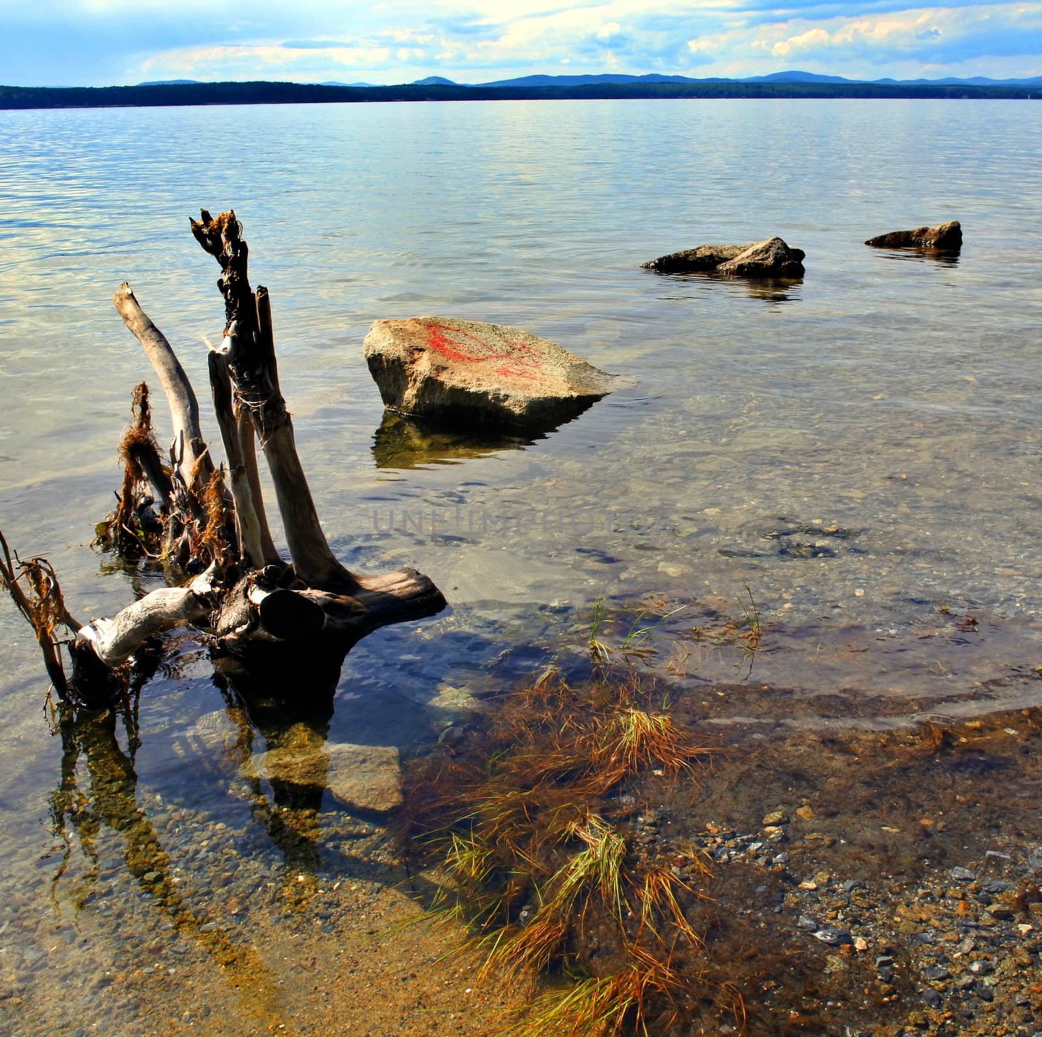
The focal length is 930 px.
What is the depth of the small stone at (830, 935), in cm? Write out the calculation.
Edge pixels: (813, 932), (852, 941)
Actual size ≈ 13.7 cm
Size in pixels = √((852 − 813)² + (941 − 932)²) = 40 px
Depth = focal length × actual size ÷ size in pixels = 930 × 13.7 ÷ 40 = 318.5 cm
